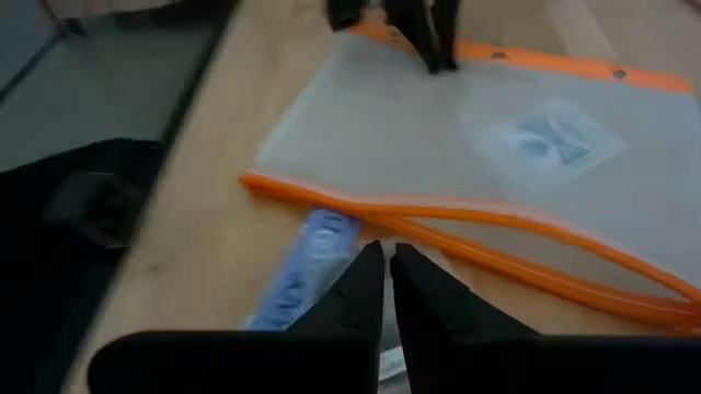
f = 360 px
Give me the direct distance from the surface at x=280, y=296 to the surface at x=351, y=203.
0.08 m
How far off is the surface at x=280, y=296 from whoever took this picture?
Somewhere near 0.23 m.
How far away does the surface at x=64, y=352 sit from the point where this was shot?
Around 0.23 m.
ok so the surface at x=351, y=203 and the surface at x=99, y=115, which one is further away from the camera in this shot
That's the surface at x=99, y=115.
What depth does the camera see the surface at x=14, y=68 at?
Somewhere near 2.08 m.
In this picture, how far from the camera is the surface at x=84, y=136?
About 1.69 m from the camera.
